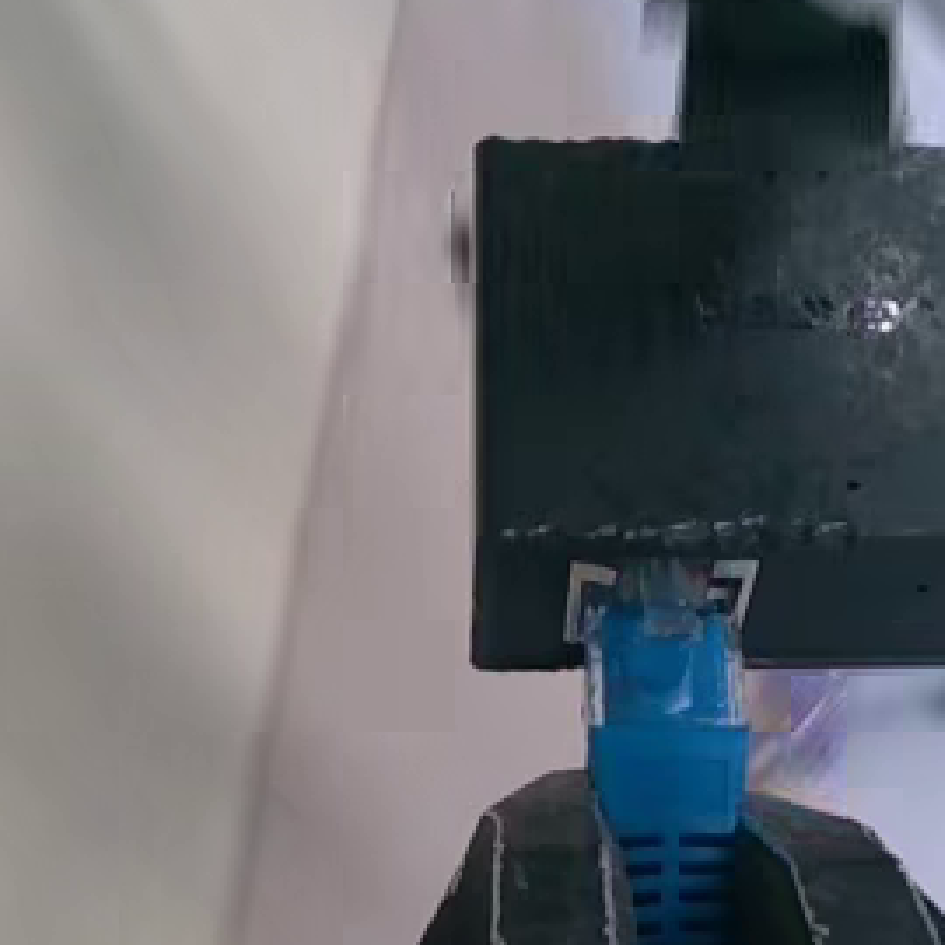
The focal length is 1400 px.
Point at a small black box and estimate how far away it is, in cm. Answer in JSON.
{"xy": [859, 376], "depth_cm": 11.3}
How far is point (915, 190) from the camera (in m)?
0.124
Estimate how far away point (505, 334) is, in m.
0.113
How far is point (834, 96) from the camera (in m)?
0.153
